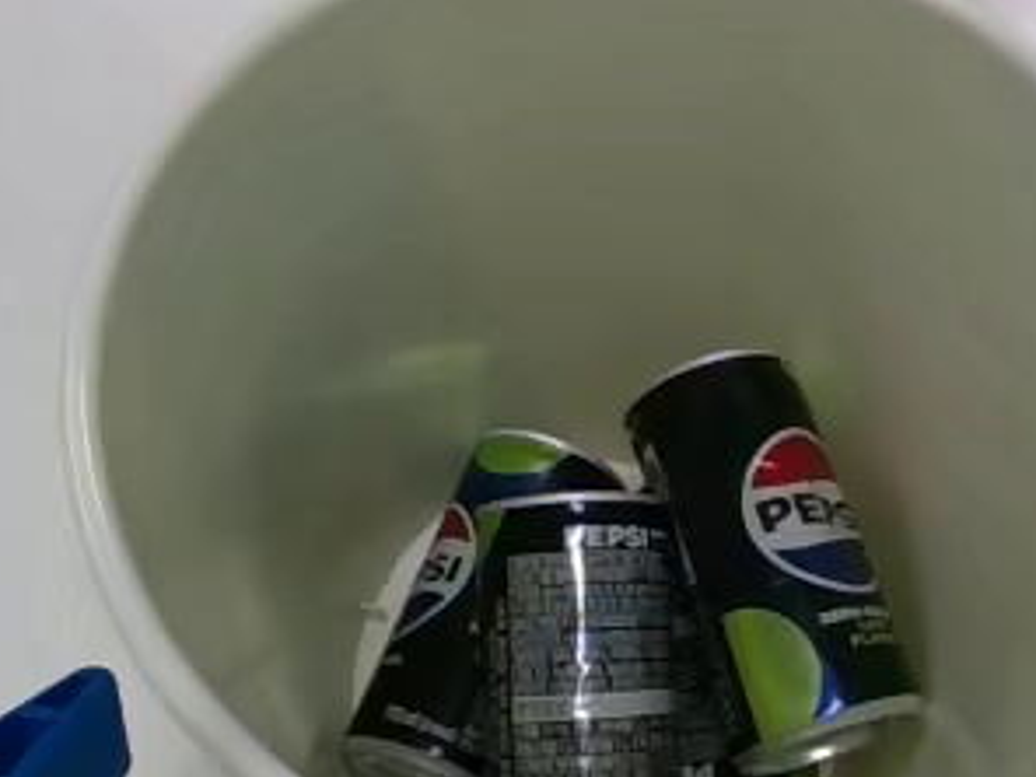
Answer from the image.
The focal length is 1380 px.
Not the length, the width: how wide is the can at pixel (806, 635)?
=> 0.044 m
